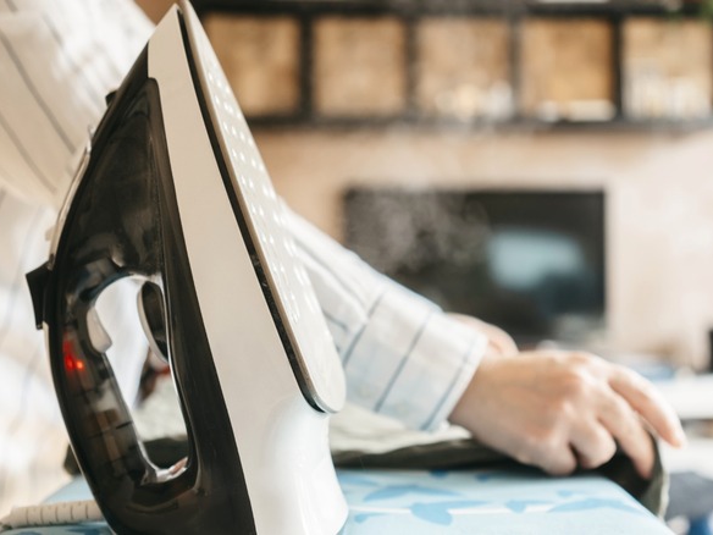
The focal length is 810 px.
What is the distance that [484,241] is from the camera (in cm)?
268

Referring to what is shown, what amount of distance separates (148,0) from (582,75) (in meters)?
1.71

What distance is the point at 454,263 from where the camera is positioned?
2.67 meters

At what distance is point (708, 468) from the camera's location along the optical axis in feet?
7.68

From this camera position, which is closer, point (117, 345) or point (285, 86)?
point (117, 345)

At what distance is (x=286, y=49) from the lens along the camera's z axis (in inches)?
104

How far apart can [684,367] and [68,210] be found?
266cm

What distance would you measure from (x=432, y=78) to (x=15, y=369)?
2337mm

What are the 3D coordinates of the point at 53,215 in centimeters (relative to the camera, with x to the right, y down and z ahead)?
(-19, -3, 51)

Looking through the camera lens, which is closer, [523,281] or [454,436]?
[454,436]

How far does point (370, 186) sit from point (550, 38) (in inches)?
30.0

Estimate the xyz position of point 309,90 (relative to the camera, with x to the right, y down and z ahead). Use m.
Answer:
(-0.15, -0.57, 2.63)

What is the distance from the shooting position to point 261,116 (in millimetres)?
2602

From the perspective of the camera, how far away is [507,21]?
2.63m

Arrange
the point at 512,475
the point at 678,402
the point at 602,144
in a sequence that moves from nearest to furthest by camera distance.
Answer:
the point at 512,475
the point at 678,402
the point at 602,144

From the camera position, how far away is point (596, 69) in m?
2.70

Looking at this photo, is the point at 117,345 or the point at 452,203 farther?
the point at 452,203

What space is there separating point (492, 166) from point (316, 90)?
64 centimetres

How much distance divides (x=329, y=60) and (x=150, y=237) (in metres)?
2.40

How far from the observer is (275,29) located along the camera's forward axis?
2.62 m

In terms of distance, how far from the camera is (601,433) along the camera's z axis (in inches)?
17.0

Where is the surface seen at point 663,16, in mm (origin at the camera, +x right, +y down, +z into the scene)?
(998, -816, 2645)

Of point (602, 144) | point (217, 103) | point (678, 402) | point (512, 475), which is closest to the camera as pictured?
point (217, 103)
